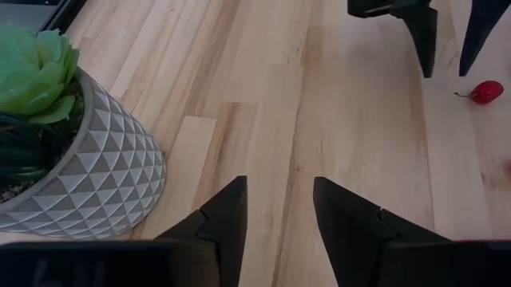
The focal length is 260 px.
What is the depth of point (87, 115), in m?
0.174
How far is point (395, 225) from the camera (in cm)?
6.5
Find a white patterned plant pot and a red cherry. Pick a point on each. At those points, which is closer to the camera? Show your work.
White patterned plant pot: pixel (97, 194), depth: about 19.3 cm
Red cherry: pixel (489, 91), depth: about 27.0 cm
Depths: 19.3 < 27.0
Closer to the camera: white patterned plant pot
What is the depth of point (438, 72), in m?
0.306
